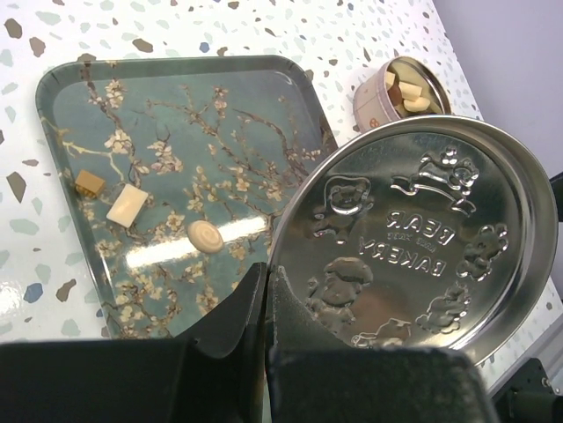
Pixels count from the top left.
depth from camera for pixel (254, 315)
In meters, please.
It's about 0.089 meters away.
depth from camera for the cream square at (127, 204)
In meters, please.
It's about 0.303 meters away.
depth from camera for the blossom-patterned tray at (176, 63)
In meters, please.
It's about 0.371 meters away.
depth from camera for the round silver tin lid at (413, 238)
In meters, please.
It's about 0.159 meters away.
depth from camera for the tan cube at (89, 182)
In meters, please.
It's about 0.289 meters away.
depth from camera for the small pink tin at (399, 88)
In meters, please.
It's about 0.530 meters away.
